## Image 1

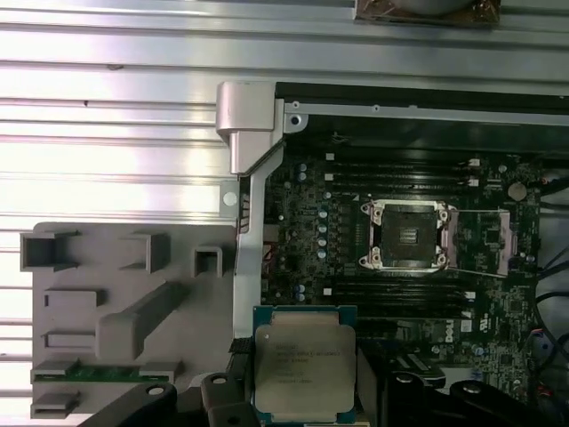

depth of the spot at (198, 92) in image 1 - 38.1 centimeters
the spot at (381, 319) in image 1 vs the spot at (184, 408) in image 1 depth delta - 27.5 centimeters
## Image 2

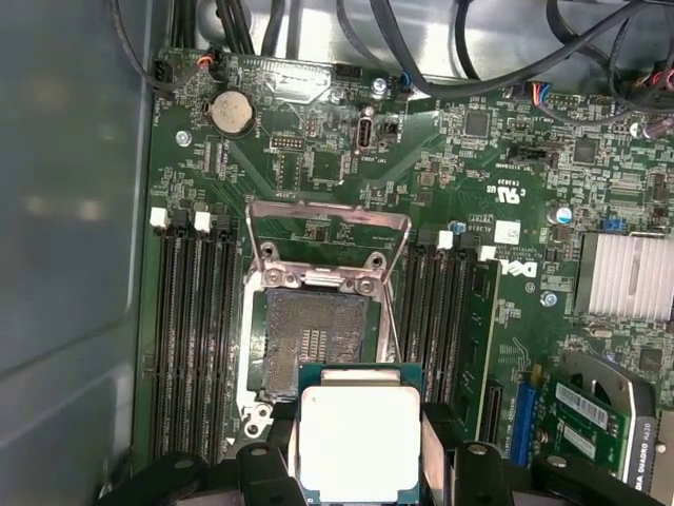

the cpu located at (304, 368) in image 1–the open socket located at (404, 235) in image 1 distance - 25.9 centimeters
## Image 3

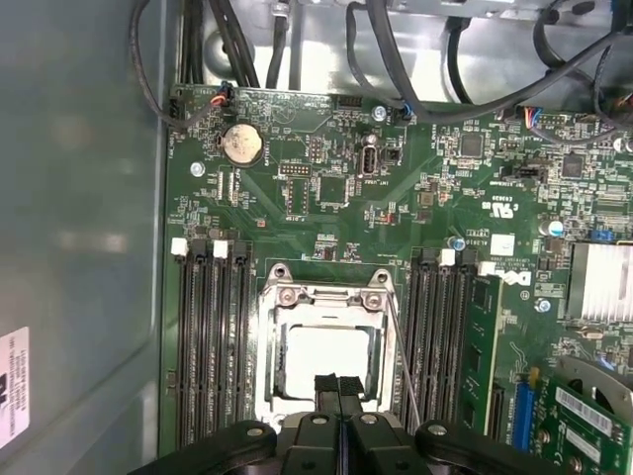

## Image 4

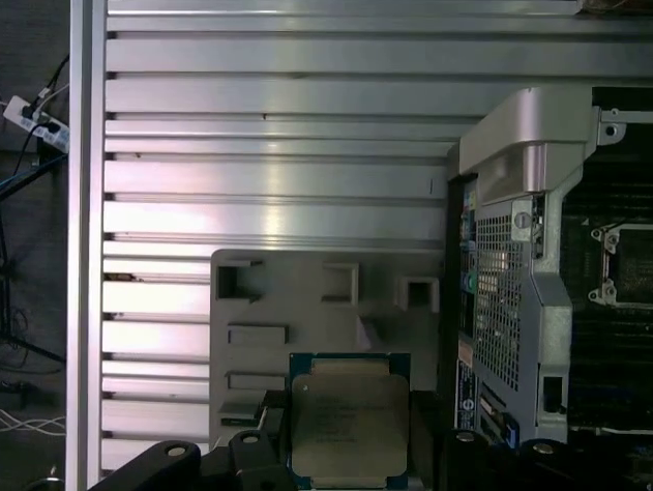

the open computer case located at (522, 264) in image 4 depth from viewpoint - 24.8 centimeters
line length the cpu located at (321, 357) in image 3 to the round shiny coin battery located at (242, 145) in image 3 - 12.0 centimeters
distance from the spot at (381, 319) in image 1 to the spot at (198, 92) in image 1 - 31.4 centimeters
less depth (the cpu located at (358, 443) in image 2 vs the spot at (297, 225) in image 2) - the cpu located at (358, 443) in image 2
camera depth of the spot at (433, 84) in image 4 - 38.9 centimeters
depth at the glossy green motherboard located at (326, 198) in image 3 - 21.4 centimeters
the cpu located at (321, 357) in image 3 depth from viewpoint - 21.2 centimeters
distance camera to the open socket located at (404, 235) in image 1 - 37.1 centimeters
